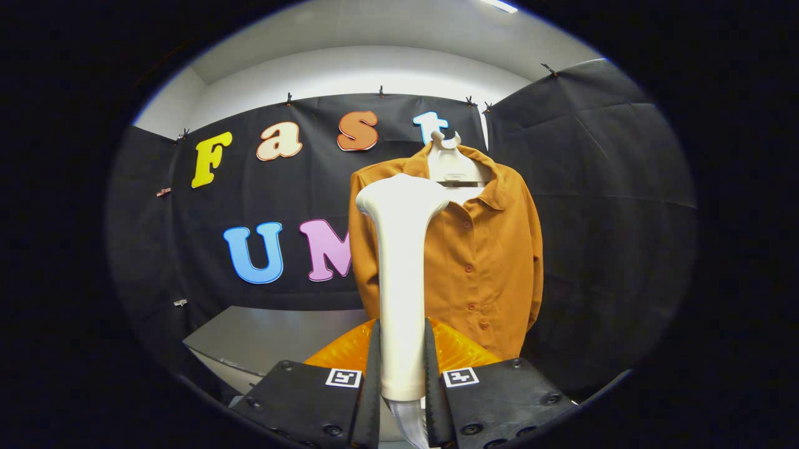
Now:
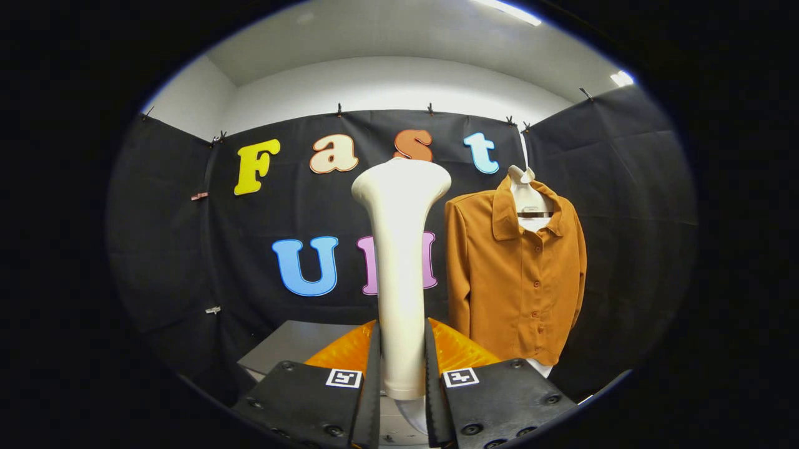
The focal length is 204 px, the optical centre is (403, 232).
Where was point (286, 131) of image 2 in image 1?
[238, 124]
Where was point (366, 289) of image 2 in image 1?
[312, 275]
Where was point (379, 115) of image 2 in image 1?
[327, 100]
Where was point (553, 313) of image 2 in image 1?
[500, 305]
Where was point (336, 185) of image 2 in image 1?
[280, 171]
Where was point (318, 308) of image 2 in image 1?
[270, 296]
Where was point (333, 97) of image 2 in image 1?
[286, 88]
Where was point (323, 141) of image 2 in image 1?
[270, 129]
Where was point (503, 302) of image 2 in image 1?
hidden
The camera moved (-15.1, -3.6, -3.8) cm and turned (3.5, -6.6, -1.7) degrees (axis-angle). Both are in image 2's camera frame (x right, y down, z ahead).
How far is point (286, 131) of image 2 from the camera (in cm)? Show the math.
Same point in image 1: (238, 124)
Lens distortion: too large to triangulate
Estimated depth ~ 82.4 cm
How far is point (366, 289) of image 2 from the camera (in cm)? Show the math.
Same point in image 1: (312, 275)
Lens distortion: too large to triangulate
Estimated depth ~ 90.6 cm
